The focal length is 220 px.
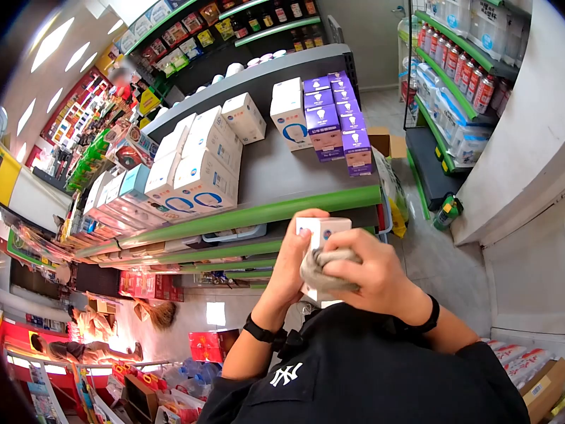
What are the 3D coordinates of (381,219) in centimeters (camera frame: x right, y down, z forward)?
(38.2, 2.5, 78.3)

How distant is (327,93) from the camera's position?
1.245 ft

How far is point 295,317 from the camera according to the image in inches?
63.10

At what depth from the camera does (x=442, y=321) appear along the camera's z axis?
25.4 centimetres

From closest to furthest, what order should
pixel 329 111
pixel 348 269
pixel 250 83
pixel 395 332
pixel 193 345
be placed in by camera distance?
pixel 348 269
pixel 395 332
pixel 329 111
pixel 250 83
pixel 193 345

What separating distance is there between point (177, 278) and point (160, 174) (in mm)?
2089

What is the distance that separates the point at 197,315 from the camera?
2058 mm

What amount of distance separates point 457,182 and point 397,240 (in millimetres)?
708

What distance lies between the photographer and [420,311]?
0.254 meters

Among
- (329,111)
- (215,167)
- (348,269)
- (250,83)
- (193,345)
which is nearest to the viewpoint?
(348,269)

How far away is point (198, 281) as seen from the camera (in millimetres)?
1803

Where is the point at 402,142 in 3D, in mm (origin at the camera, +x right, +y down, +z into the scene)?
(958, -585, 1517)

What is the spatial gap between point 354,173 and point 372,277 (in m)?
0.222

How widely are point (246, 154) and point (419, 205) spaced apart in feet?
5.382

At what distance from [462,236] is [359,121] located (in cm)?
145.6

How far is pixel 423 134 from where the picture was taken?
1.704m

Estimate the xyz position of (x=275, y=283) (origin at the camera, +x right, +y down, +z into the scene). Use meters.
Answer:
(-0.012, 0.107, 0.319)

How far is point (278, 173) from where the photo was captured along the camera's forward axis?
47.8 cm

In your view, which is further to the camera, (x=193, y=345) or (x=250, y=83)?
(x=193, y=345)

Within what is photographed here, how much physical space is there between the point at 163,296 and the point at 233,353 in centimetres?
207.1

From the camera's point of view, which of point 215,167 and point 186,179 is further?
point 215,167

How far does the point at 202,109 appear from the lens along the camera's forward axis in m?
0.504

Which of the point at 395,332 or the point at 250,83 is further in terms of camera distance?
the point at 250,83
